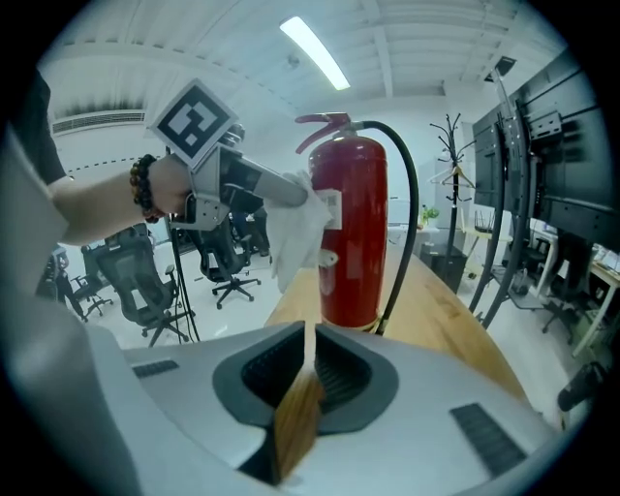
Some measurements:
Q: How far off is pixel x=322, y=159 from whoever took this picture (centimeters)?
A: Pixel x=322, y=159 sits about 18.5 centimeters away.
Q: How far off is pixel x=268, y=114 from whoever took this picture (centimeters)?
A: Pixel x=268, y=114 sits about 230.0 centimeters away.
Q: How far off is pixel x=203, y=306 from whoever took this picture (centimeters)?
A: Pixel x=203, y=306 sits about 149.6 centimeters away.
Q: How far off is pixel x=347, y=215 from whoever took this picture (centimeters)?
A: Pixel x=347, y=215 sits about 19.0 centimeters away.
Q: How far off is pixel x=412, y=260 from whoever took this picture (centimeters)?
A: Pixel x=412, y=260 sits about 63.7 centimeters away.
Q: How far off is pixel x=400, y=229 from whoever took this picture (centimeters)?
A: Pixel x=400, y=229 sits about 122.4 centimeters away.
